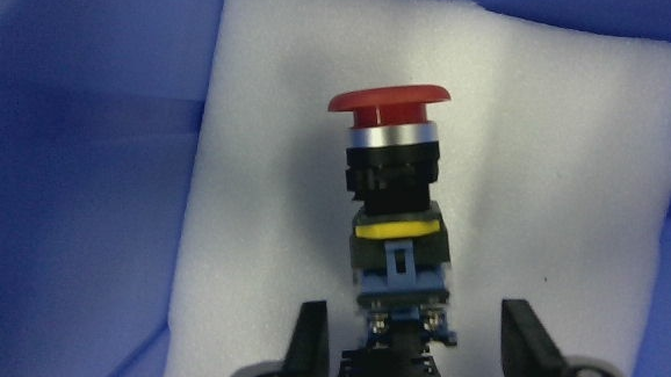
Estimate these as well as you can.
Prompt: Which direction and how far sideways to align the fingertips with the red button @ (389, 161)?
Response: 0.7 cm to the left.

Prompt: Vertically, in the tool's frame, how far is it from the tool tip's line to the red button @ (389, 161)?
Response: 5.0 cm up.

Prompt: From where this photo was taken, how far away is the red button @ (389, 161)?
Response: 15.7 cm.

